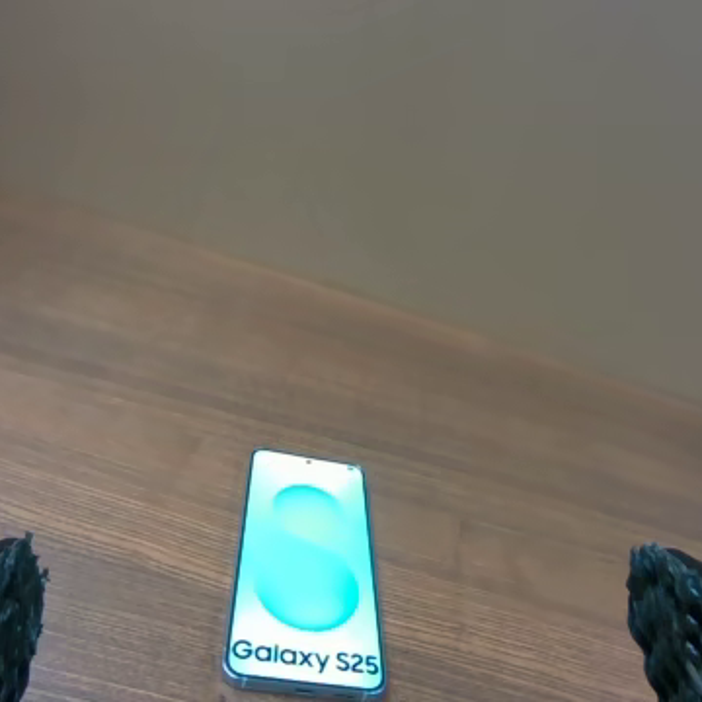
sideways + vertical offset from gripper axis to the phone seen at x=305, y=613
1.9 cm left and 16.5 cm down.
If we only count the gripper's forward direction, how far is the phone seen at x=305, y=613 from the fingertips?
~13.9 cm.
